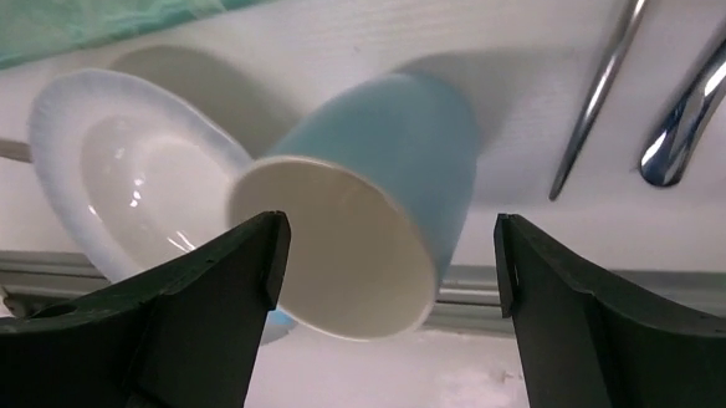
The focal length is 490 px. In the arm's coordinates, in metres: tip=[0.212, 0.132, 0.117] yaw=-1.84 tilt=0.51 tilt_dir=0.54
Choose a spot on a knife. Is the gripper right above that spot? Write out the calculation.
Knife: pixel (715, 85)
Going straight down, the gripper lands at: (428, 171)
Gap right in the image ≈ 0.094 m
Gap up in the image ≈ 0.022 m
Image right, in the arm's axes = (cos(yaw), sin(yaw)) = (cos(-1.84), sin(-1.84)) = (-0.266, -0.964)
Image up, in the arm's axes = (-sin(yaw), cos(yaw)) = (0.964, -0.266)
Move = gap right × image right + gap up × image up = 0.094 × (-0.266, -0.964) + 0.022 × (0.964, -0.266) = (-0.004, -0.096) m
Goal = tip + move = (0.212, 0.132) + (-0.004, -0.096) = (0.208, 0.036) m
Length of the move = √((-0.004)² + (-0.096)²) = 0.096 m
Lined up (within 0.02 m)? 0.096 ≥ 0.02, so no
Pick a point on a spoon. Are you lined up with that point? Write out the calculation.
Spoon: pixel (620, 29)
Going straight down, the gripper lands at: (428, 171)
Gap right in the image ≈ 0.054 m
Gap up in the image ≈ 0.040 m
Image right, in the arm's axes = (cos(yaw), sin(yaw)) = (cos(-1.84), sin(-1.84)) = (-0.266, -0.964)
Image up, in the arm's axes = (-sin(yaw), cos(yaw)) = (0.964, -0.266)
Move = gap right × image right + gap up × image up = 0.054 × (-0.266, -0.964) + 0.040 × (0.964, -0.266) = (0.024, -0.063) m
Goal = tip + move = (0.212, 0.132) + (0.024, -0.063) = (0.236, 0.069) m
Length of the move = √(0.024² + (-0.063)²) = 0.067 m
Lined up (within 0.02 m)? 0.067 ≥ 0.02, so no
